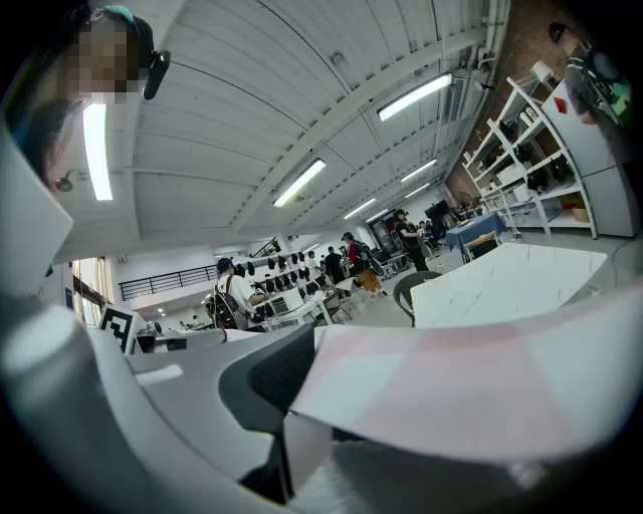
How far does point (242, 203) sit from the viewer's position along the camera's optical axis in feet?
9.128

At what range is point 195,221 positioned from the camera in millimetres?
2503

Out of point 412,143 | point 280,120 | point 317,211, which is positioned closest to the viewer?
point 280,120

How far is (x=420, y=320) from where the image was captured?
1.782 feet

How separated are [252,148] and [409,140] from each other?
3.298 meters

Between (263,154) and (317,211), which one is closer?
(263,154)

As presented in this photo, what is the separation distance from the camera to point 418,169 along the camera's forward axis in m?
3.721

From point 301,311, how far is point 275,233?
9.715ft

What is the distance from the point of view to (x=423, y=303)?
0.646 meters

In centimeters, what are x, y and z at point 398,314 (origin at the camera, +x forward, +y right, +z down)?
(224.9, 127.2, 105.0)

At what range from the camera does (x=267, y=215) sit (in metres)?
3.669

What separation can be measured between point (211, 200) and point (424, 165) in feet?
17.633

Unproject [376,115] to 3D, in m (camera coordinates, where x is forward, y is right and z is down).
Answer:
(1.916, 0.898, -2.215)

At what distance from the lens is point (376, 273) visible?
10.843 feet

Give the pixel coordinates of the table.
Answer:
(508, 287)

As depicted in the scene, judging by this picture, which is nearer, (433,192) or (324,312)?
(324,312)

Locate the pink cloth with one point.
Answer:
(473, 388)

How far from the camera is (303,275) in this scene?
379.1cm

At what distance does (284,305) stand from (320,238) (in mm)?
2853
